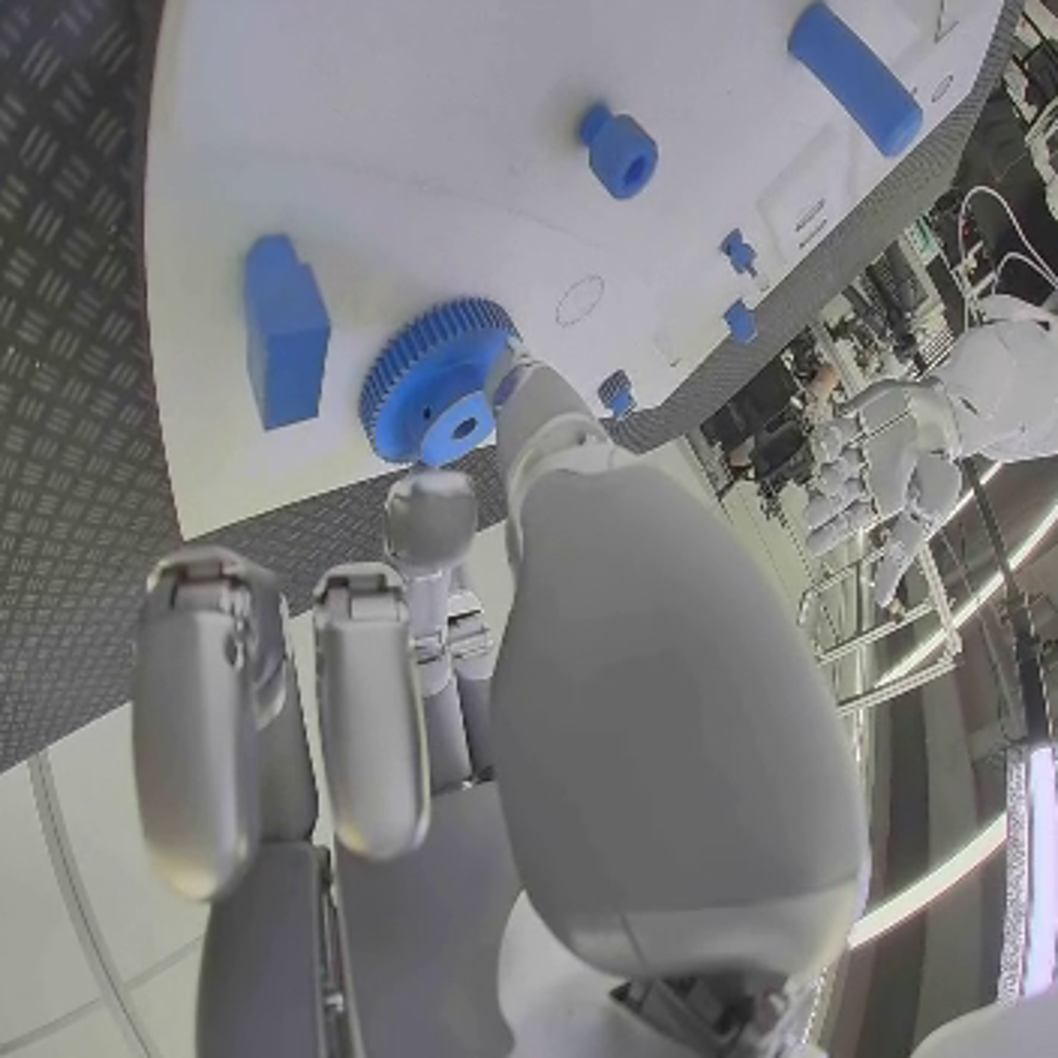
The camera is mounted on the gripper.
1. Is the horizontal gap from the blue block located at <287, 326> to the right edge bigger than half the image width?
yes
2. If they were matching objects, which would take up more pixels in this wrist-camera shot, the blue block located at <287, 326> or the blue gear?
the blue block
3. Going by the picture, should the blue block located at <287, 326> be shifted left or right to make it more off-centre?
left
